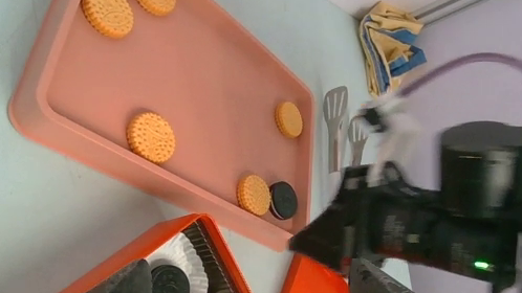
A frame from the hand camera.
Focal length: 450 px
As viewed by the camera, the pale pink shallow tray located at <188, 70> sits, relative to the gripper fingers, on the left.
Toward the pale pink shallow tray located at <188, 70>, the black cookie located at <169, 277> must move in the image in this vertical direction: up.
Best lateral move for the gripper to line up with the black cookie located at <169, 277>: left.
